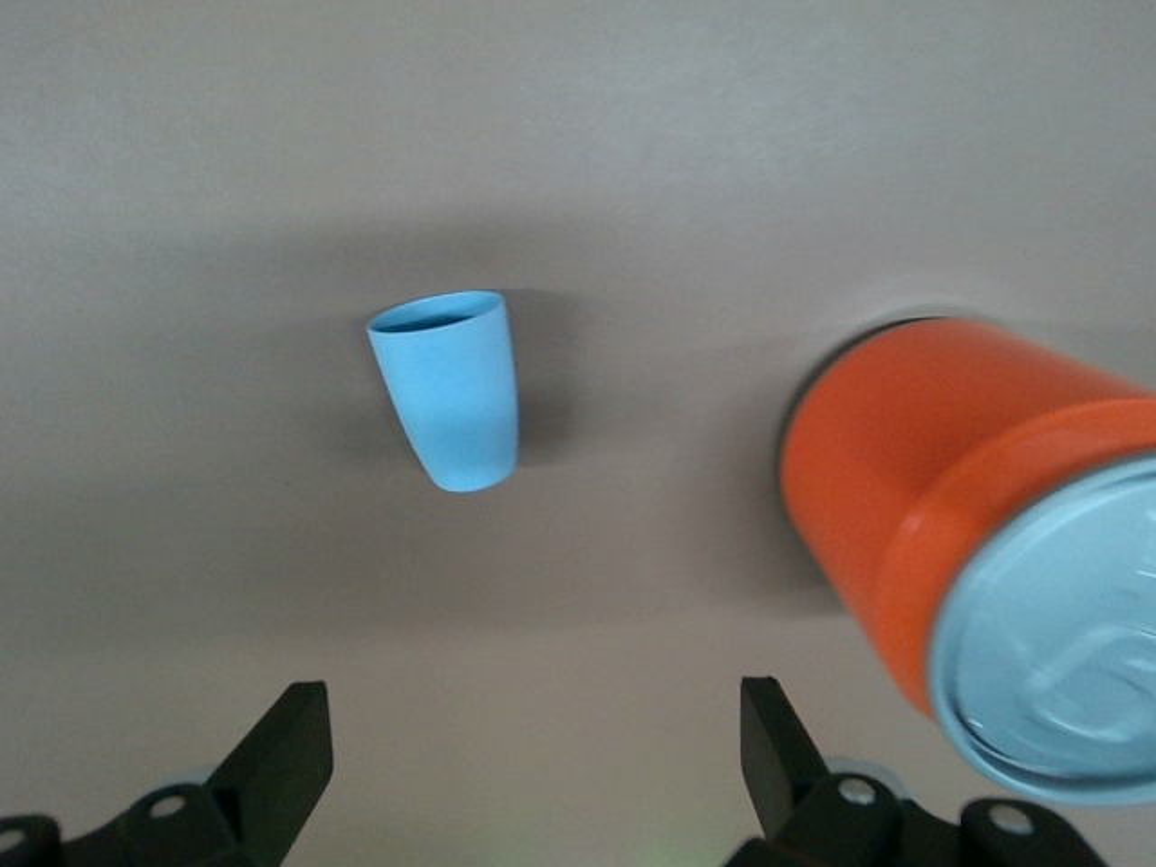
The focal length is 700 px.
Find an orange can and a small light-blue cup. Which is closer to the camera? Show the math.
Orange can: at (969, 470), depth ≈ 28.5 cm
Small light-blue cup: at (443, 351), depth ≈ 38.1 cm
Comparison: 28.5 < 38.1
Closer: orange can
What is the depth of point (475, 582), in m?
0.499
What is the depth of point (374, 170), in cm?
39.9
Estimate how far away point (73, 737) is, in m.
0.552
